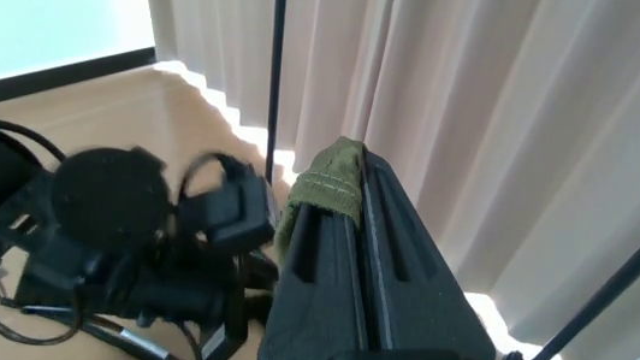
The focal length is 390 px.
Is distance camera to the spot at pixel (36, 65) smaller than 120 centimeters?
a) Yes
b) No
b)
Is distance camera to the spot at pixel (181, 149) smaller than 80 centimeters?
a) No
b) Yes
a)
Is distance camera to the spot at pixel (593, 3) smaller than 30 centimeters?
a) Yes
b) No
b)
Is distance camera to the spot at pixel (458, 206) smaller than 64 centimeters?
a) Yes
b) No
b)
Is distance camera to the spot at pixel (363, 128) smaller than 70 centimeters?
a) No
b) Yes
a)
Is distance camera to the spot at pixel (291, 6) smaller than 50 centimeters?
a) Yes
b) No
b)
Is the gap between the camera and the spot at pixel (529, 119) smaller than 50 centimeters?
a) Yes
b) No
b)
